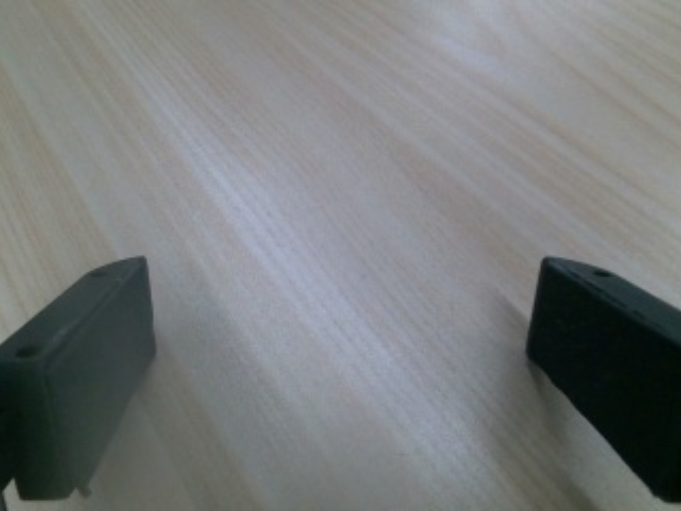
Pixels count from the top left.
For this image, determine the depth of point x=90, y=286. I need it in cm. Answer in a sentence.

In this image, the depth of point x=90, y=286 is roughly 7.4 cm.

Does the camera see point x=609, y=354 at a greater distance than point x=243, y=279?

no

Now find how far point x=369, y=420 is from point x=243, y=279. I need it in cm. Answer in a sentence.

Point x=243, y=279 and point x=369, y=420 are 4.3 cm apart.

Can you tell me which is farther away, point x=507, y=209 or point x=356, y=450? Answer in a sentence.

Comparing point x=356, y=450 and point x=507, y=209, the more distant object is point x=507, y=209.

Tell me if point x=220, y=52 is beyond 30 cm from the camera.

no

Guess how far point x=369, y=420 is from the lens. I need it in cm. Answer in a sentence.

Measured from the camera, point x=369, y=420 is 9.7 cm away.

